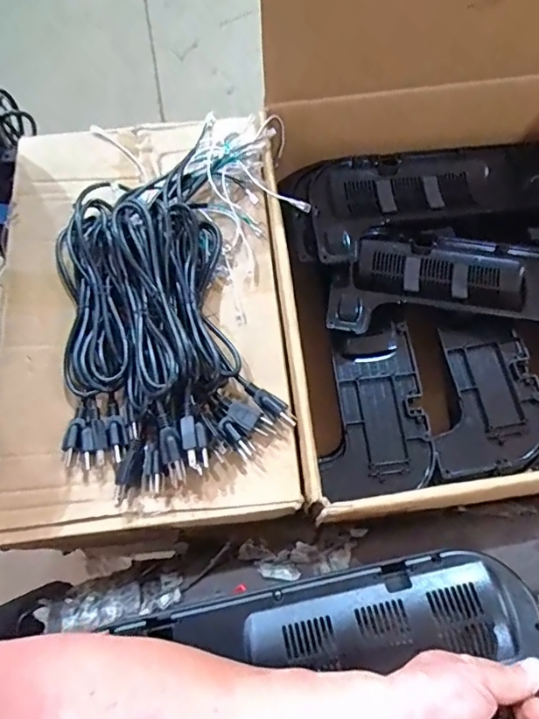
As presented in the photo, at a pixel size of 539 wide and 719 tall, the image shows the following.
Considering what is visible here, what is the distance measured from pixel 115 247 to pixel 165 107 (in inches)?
62.73

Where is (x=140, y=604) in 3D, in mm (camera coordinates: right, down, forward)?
(-137, 261, 532)

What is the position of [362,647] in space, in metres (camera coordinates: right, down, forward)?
(0.087, 0.269, 0.467)

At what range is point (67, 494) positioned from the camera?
0.531m

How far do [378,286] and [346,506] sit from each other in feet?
1.159

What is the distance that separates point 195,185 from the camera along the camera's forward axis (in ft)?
2.111

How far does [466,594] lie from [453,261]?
1.490 ft

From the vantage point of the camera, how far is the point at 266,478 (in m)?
0.526

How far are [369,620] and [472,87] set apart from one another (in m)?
0.696

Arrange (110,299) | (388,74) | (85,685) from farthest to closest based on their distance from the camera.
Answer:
(388,74)
(110,299)
(85,685)

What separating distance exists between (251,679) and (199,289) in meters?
0.401

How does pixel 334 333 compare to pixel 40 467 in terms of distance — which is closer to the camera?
pixel 40 467

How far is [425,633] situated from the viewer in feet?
1.536

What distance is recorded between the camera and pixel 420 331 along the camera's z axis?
756mm

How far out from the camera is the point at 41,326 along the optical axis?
1.978 ft

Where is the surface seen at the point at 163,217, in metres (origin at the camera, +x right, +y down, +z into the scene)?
(-0.124, -0.166, 0.583)

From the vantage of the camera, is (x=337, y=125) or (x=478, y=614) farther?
(x=337, y=125)

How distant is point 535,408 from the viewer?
0.682m

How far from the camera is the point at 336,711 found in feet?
1.159

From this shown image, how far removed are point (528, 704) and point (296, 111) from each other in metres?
0.686

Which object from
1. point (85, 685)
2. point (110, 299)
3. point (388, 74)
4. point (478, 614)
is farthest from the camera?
point (388, 74)

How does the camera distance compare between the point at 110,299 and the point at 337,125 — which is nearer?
the point at 110,299

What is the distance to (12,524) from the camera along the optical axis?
20.36 inches
